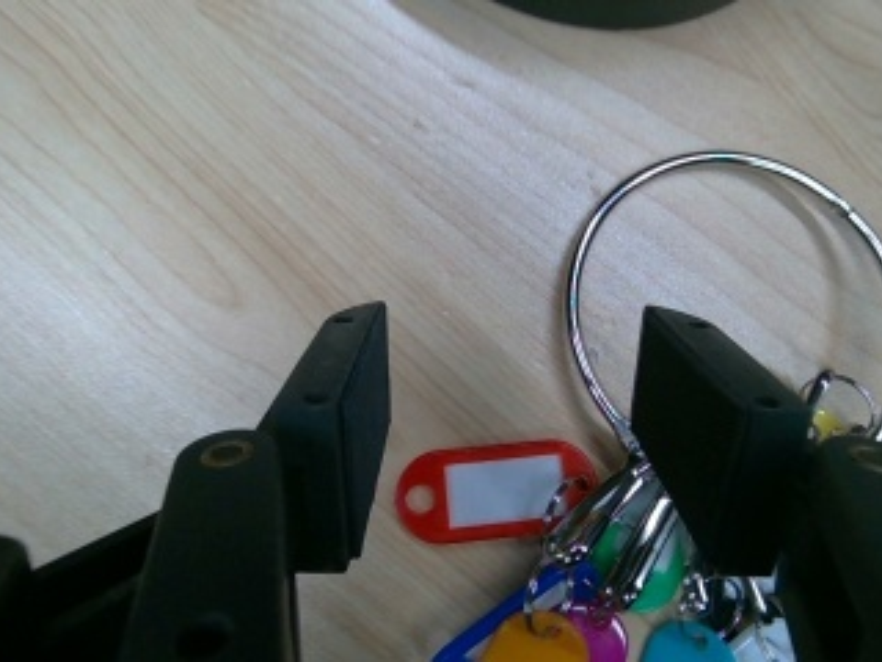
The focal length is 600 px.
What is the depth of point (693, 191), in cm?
15.7
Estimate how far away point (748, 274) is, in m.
0.159
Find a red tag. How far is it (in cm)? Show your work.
Position in the image: (475, 489)
Edges: (395, 500), (592, 482)
Span in pixels = sqrt((592 - 395)^2 + (500 - 482)^2) = 198 px
Physical span ≈ 4.8 cm
Distance from the camera = focal length * physical span / span in pixels = 600 * 4.8 / 198 = 14.5 cm
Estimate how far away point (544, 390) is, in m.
0.150
